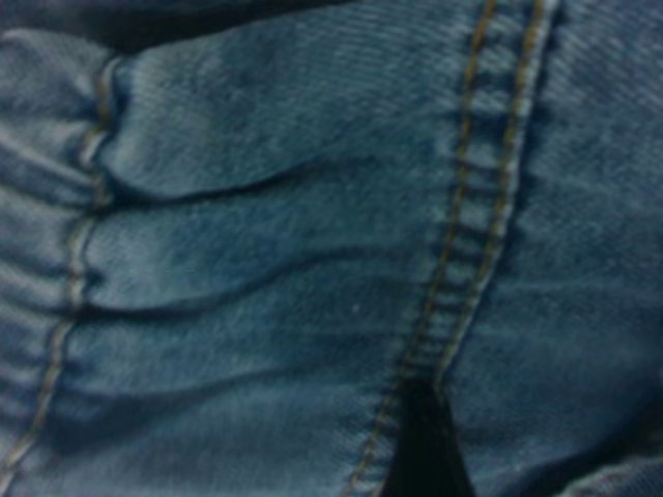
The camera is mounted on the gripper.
Give me the range from the camera to the spot at [193, 331]. I need it in centimetres. No need to be exact. Leave out the unit.

13

